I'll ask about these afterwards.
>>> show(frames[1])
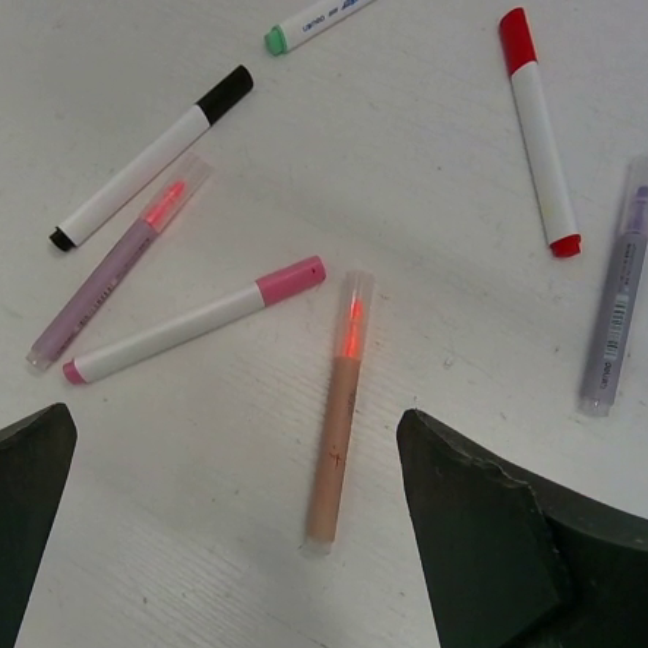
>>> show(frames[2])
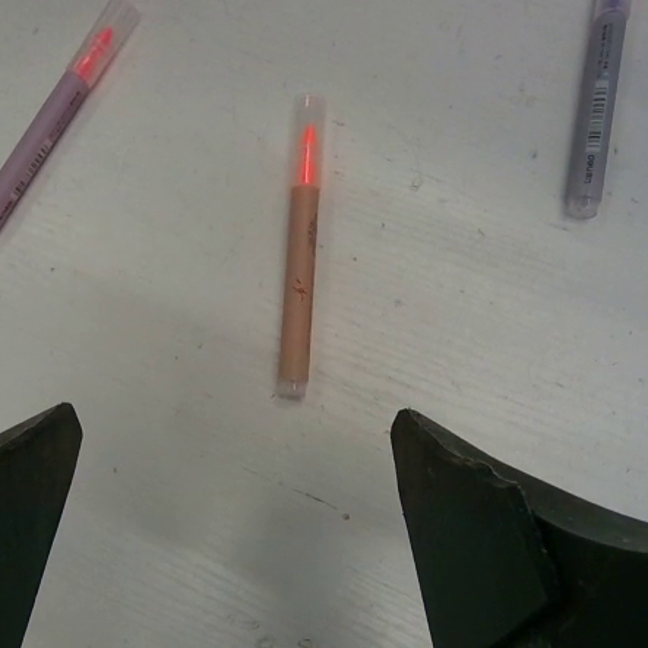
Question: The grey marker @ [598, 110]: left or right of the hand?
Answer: right

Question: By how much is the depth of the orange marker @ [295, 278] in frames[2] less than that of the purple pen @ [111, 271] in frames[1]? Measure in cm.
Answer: 3.7 cm

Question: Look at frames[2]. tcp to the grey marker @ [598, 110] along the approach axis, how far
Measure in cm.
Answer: 12.7 cm

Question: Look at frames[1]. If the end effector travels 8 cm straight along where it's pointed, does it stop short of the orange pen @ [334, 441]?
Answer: no

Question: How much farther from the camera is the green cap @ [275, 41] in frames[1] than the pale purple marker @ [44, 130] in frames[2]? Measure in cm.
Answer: 3.9 cm

